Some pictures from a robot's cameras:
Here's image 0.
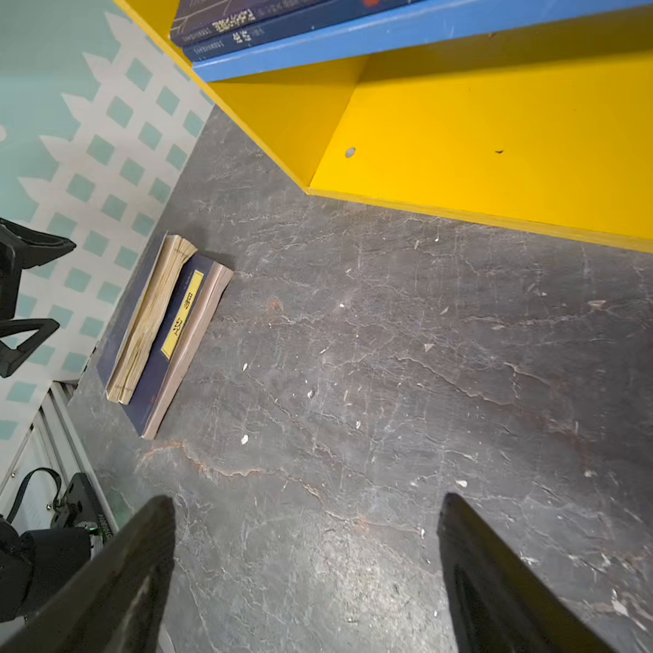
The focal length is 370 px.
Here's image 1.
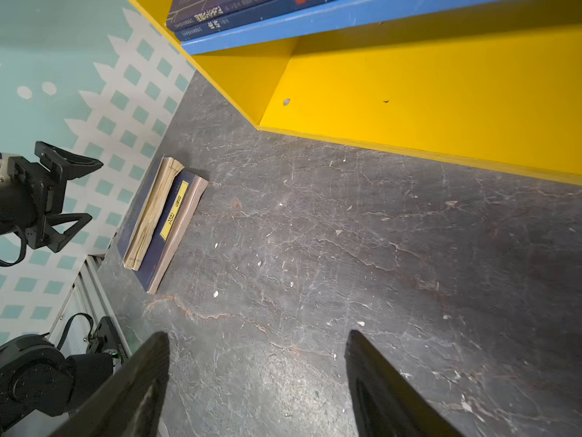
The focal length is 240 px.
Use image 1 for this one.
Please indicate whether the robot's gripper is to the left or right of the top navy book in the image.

right

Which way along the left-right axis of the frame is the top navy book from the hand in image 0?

left

